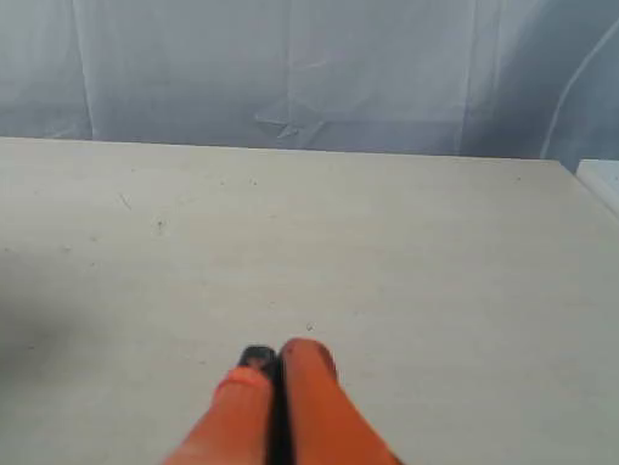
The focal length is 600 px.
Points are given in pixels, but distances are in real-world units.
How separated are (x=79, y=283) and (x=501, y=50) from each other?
50.4cm

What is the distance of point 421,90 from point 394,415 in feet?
1.437

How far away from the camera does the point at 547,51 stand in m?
0.674

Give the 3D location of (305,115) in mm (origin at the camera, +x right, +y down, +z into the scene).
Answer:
(-4, -138, 704)

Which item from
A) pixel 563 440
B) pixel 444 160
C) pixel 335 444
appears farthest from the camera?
pixel 444 160

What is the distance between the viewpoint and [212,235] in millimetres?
509

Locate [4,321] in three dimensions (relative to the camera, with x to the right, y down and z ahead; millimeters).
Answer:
(-205, 60, 398)

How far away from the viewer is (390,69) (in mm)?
677

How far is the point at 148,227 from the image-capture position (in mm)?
513

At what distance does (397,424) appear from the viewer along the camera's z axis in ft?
1.143

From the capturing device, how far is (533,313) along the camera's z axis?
0.449m

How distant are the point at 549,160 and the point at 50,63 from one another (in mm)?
582

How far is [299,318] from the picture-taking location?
423 mm

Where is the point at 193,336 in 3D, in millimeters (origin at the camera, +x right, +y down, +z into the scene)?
(-77, 70, 399)

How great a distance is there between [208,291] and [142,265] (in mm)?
62

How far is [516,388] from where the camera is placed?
0.380 meters

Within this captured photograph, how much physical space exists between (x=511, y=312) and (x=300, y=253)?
0.545 feet

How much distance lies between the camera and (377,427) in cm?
34.4

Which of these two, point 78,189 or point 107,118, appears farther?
point 107,118

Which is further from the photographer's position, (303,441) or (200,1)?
(200,1)

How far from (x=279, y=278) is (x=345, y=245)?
0.077 m

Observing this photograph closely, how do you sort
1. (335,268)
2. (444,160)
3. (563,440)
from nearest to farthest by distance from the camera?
(563,440) < (335,268) < (444,160)
